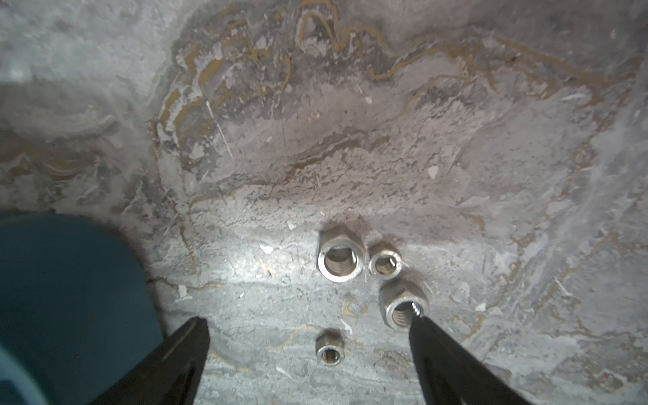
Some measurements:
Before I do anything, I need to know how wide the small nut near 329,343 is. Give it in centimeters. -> 1.7 centimetres.
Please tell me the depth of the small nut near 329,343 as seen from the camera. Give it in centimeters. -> 13.6 centimetres.
